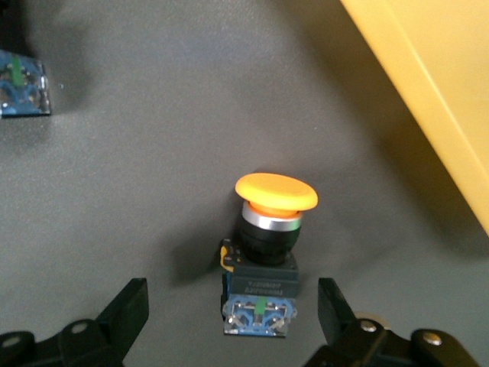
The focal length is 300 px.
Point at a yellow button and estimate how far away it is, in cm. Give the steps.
Pixel: (276, 195)
Endpoints: (235, 187), (316, 203)
Apparent size = √((316 − 235)² + (203 − 187)²) = 83 px
True size ≈ 3.7 cm
Distance = focal length × true size ÷ apparent size = 300 × 3.7 ÷ 83 = 13.4 cm
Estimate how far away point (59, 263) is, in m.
0.155
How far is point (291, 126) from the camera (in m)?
0.152
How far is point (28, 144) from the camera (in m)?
0.139
